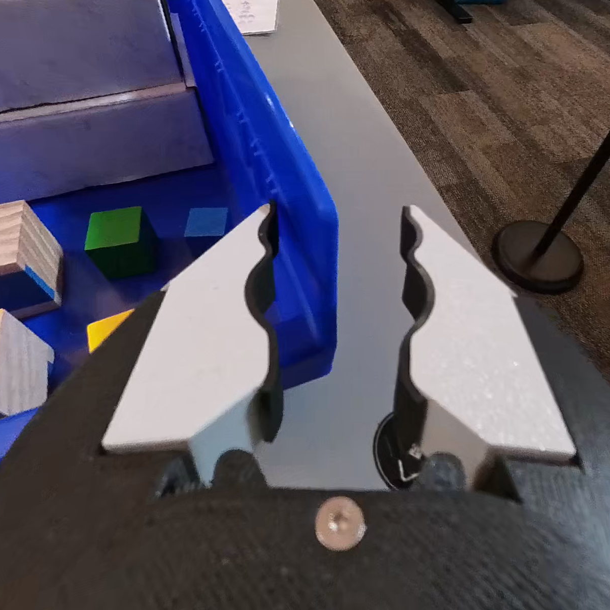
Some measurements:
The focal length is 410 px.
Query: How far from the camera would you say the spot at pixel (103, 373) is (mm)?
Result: 80mm
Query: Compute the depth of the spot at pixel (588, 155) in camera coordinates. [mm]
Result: 1295mm
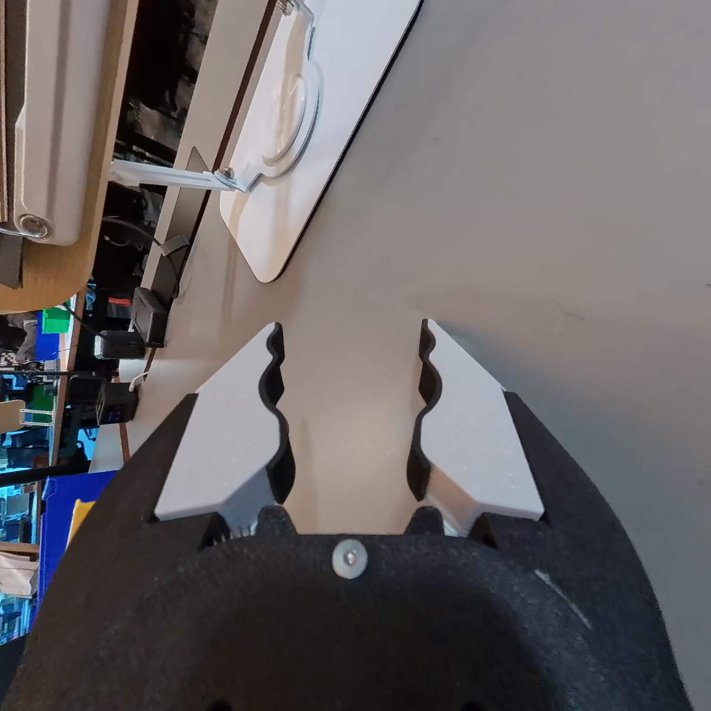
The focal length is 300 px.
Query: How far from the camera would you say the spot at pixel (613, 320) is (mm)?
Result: 106mm
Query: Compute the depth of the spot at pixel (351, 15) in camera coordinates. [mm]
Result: 200mm
